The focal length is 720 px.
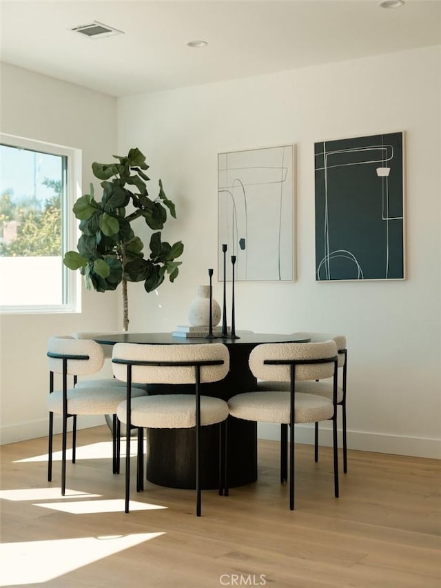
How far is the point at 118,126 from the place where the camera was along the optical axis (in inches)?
254

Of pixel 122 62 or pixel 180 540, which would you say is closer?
pixel 180 540

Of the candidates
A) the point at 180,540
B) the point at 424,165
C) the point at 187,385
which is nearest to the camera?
the point at 180,540

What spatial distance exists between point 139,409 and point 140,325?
2.79m

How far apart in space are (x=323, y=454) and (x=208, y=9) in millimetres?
3009

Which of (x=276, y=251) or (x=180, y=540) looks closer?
(x=180, y=540)

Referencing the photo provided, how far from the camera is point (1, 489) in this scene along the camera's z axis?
4.05 m

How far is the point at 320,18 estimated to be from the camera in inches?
175

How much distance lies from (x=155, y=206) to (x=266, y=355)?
8.44ft

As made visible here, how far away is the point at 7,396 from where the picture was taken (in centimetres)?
542

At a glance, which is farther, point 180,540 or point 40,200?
point 40,200

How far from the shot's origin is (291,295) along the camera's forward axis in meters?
5.50

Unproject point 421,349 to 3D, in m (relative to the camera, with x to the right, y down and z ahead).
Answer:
(1.39, 0.39, 4.95)

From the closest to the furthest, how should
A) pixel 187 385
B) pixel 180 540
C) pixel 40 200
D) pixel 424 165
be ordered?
pixel 180 540 → pixel 187 385 → pixel 424 165 → pixel 40 200

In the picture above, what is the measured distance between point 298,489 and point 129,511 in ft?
3.23

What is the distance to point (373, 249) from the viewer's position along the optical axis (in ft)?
16.8

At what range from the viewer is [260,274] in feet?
18.4

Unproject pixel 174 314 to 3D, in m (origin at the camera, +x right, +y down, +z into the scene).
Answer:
(-0.39, 0.18, 6.11)

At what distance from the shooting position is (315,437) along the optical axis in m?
4.62

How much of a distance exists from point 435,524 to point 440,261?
2.05 metres

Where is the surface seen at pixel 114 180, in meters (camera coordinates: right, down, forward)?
(-0.84, -0.90, 5.67)

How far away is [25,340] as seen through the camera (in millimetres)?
5543

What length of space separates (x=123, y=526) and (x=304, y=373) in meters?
1.14
